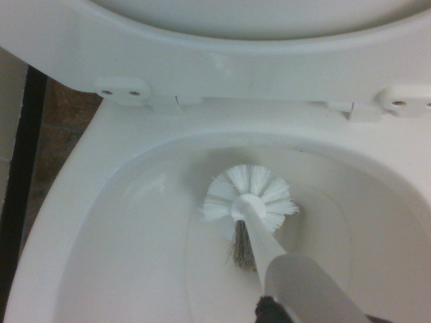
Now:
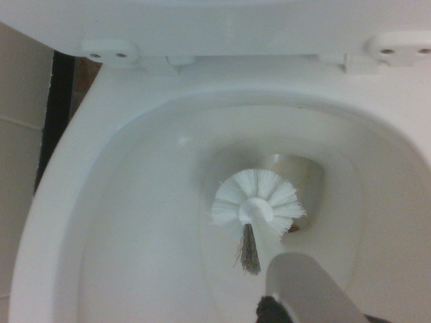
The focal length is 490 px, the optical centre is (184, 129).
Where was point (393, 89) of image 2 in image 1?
[393, 137]
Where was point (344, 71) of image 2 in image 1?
[348, 118]
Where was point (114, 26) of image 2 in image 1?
[135, 65]
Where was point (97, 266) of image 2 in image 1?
[85, 308]
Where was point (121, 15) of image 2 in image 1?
[145, 55]
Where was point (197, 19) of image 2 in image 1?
[222, 63]
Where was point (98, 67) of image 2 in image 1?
[70, 100]
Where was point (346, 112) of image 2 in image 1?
[347, 157]
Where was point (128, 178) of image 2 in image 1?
[119, 216]
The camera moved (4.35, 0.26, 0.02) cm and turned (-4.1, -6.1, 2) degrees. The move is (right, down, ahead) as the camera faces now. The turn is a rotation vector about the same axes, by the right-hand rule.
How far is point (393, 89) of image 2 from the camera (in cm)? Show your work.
Same point in image 1: (393, 137)
Lens distortion: small
Corrected for the turn = (393, 137) rotated by (4.1, 6.1, -2) degrees = (458, 93)
Parallax in x = 458 - 393 = 65 px
Pixels from centre = 458 - 184 = 274 px
Depth = (focal length · move right - pixels from centre · move ahead) / parallax = (490 · 4.35 - 274 · 0.02) / 65 = (2131.5 - 5.48) / 65 = 2126.02 / 65 = 32.7 cm
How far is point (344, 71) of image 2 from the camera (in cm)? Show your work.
Same point in image 1: (348, 118)
Lens distortion: small
Corrected for the turn = (348, 118) rotated by (4.1, 6.1, -2) degrees = (408, 75)
Parallax in x = 408 - 344 = 64 px
Pixels from centre = 408 - 184 = 224 px
Depth = (focal length · move right - pixels from centre · move ahead) / parallax = (490 · 4.35 - 224 · 0.02) / 64 = (2131.5 - 4.48) / 64 = 2127.02 / 64 = 33.2 cm
